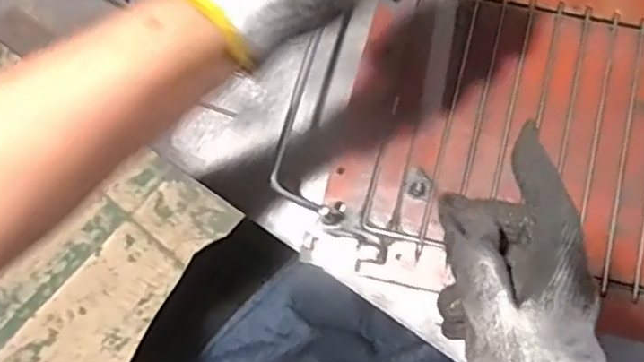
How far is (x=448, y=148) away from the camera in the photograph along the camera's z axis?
438 mm

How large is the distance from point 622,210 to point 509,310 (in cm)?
15.6

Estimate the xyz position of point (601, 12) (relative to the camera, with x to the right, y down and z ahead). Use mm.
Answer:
(199, -120, 435)

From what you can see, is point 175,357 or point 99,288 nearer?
point 175,357

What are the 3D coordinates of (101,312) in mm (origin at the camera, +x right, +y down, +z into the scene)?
(-372, 225, 1210)

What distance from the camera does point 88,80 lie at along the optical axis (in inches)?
10.67

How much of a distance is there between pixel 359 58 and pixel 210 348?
0.250m

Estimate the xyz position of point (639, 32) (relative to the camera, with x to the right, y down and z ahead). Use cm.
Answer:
(22.5, -10.5, 42.9)

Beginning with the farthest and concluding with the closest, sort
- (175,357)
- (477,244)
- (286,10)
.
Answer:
(175,357) > (477,244) > (286,10)

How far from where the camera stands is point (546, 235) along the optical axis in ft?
1.011

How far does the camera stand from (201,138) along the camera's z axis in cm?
48.5

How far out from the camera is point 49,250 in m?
1.242

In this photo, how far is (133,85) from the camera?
27.2cm

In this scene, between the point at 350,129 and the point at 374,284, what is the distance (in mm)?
109

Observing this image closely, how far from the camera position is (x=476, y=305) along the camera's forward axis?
11.86 inches

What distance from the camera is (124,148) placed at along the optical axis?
30.0cm

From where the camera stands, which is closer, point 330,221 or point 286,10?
point 286,10

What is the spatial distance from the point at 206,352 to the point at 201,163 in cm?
15.0

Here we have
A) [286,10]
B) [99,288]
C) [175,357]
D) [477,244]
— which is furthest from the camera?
[99,288]

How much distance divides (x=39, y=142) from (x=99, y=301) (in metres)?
1.002

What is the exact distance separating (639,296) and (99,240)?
1.040m

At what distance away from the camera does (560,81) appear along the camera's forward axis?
1.423 feet

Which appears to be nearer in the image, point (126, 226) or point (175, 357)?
point (175, 357)
